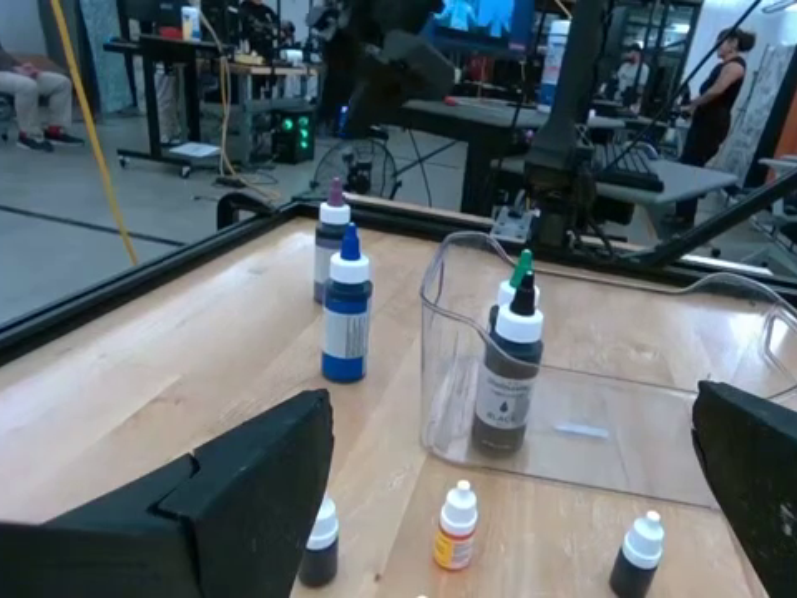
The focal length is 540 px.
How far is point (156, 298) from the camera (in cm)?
48.6
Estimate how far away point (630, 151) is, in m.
1.098
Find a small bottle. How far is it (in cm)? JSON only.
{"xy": [641, 547], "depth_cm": 25.4}
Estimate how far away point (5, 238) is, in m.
2.573
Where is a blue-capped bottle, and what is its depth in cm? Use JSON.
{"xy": [349, 289], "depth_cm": 37.0}
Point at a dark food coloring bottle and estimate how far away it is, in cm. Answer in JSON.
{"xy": [505, 376], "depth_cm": 31.6}
